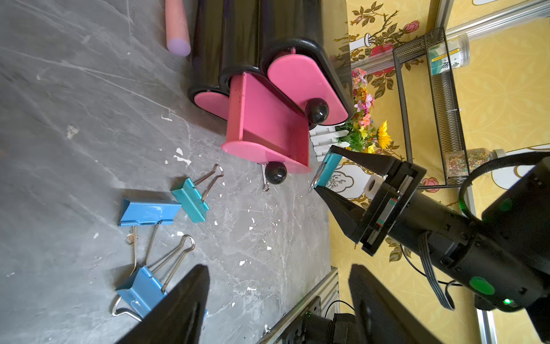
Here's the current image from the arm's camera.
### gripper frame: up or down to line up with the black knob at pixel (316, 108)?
up

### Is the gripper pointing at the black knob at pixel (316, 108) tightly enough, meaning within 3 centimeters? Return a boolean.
false

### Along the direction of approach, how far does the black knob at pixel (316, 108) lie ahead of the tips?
17.5 centimeters

